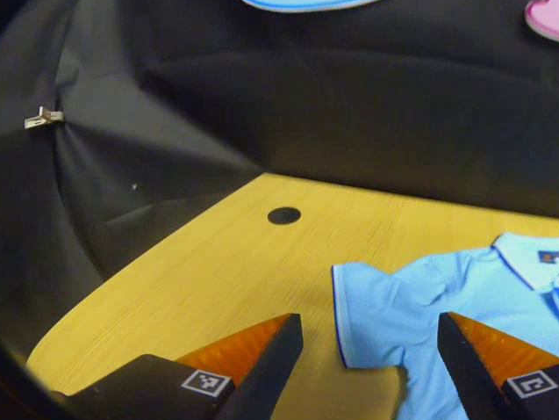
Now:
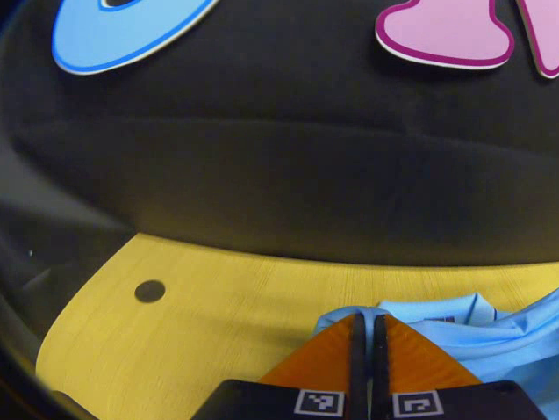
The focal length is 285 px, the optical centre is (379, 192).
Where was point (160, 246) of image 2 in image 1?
[289, 183]
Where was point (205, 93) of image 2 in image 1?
[392, 37]
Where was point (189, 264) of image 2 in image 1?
[321, 198]
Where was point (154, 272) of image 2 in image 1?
[279, 202]
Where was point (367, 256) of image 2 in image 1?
[492, 197]
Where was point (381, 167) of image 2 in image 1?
[521, 110]
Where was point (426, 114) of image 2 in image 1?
[555, 73]
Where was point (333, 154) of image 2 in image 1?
[489, 95]
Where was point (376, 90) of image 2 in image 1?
[523, 51]
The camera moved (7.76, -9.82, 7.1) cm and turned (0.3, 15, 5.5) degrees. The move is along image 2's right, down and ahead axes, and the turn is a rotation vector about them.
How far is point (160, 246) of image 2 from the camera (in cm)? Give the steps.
Same point in image 1: (289, 183)
Lens distortion: too large to triangulate
Depth: about 37.2 cm
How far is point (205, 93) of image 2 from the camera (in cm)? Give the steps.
Same point in image 1: (392, 37)
Lens distortion: too large to triangulate
Depth: about 20.6 cm
